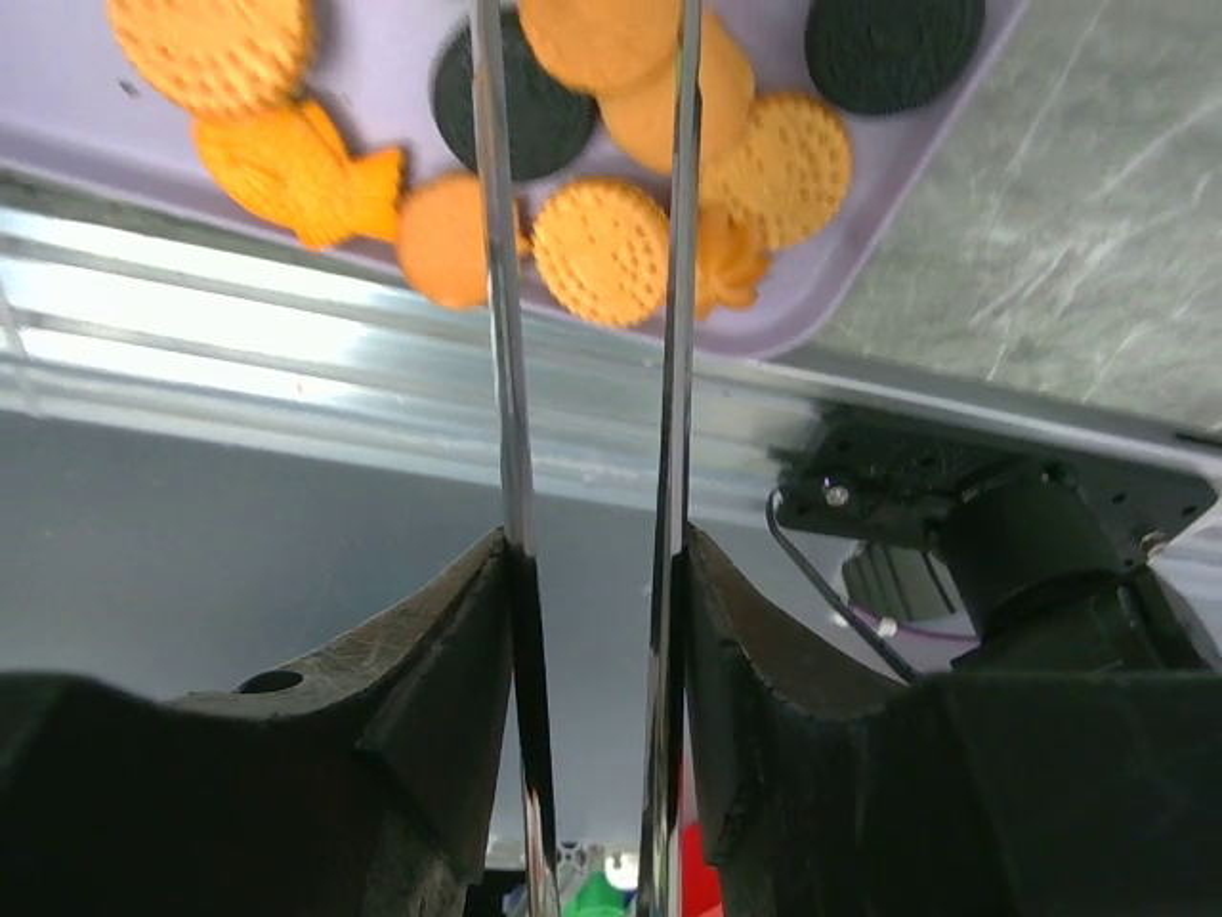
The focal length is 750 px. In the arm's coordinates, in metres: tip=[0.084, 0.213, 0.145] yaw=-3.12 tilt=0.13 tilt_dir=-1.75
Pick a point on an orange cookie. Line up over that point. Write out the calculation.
Orange cookie: at (783, 180)
Where the gripper would land: (602, 265)
Gap right in the picture ≈ 0.054 m
Gap up in the picture ≈ 0.022 m
Picture right, in the arm's axes = (cos(yaw), sin(yaw)) = (cos(-3.12), sin(-3.12)) = (-1.000, -0.022)
Picture up, in the arm's axes = (-sin(yaw), cos(yaw)) = (0.022, -1.000)
Move = gap right · picture right + gap up · picture up = 0.054 · (-1.000, -0.022) + 0.022 · (0.022, -1.000) = (-0.054, -0.023) m
Target = tip + move = (0.084, 0.213) + (-0.054, -0.023) = (0.030, 0.190) m
Length of the move = √((-0.054)² + (-0.023)²) = 0.059 m
Already lined up (within 0.02 m)? 0.059 ≥ 0.02, so no
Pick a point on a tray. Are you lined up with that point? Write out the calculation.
Tray: at (83, 125)
Where the gripper would land: (602, 265)
Gap right in the picture ≈ -0.150 m
Gap up in the picture ≈ 0.039 m
Picture right, in the arm's axes = (cos(yaw), sin(yaw)) = (cos(-3.12), sin(-3.12)) = (-1.000, -0.022)
Picture up, in the arm's axes = (-sin(yaw), cos(yaw)) = (0.022, -1.000)
Move = gap right · picture right + gap up · picture up = -0.150 · (-1.000, -0.022) + 0.039 · (0.022, -1.000) = (0.151, -0.036) m
Target = tip + move = (0.084, 0.213) + (0.151, -0.036) = (0.235, 0.177) m
Length of the move = √(0.151² + (-0.036)²) = 0.155 m
Lined up (within 0.02 m)? 0.155 ≥ 0.02, so no
